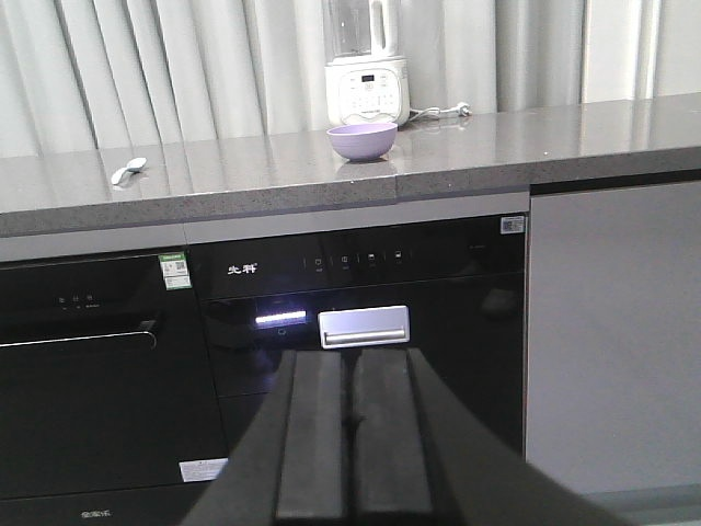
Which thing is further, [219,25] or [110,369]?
[219,25]

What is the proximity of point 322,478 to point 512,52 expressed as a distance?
1550mm

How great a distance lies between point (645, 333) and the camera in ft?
3.34

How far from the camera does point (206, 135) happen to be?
4.997 feet

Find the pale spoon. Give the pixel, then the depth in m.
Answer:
[126, 169], 1.089 m

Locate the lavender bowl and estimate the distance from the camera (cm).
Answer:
(363, 140), 98.5 cm

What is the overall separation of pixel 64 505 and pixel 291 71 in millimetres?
1148

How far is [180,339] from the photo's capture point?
100.4 centimetres

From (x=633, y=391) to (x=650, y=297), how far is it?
20.2cm

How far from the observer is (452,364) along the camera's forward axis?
1.04m

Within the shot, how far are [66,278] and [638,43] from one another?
4.780ft

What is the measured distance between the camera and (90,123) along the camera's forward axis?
1.54 m

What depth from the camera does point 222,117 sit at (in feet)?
5.00

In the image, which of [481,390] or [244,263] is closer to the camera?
[244,263]

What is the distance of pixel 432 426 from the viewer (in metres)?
0.08

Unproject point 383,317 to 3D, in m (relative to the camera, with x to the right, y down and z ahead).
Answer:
(0.065, 0.133, 1.005)

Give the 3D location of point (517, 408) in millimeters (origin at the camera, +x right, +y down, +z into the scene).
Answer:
(334, 322, 1079)

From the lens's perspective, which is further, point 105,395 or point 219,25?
point 219,25

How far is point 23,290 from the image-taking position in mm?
961
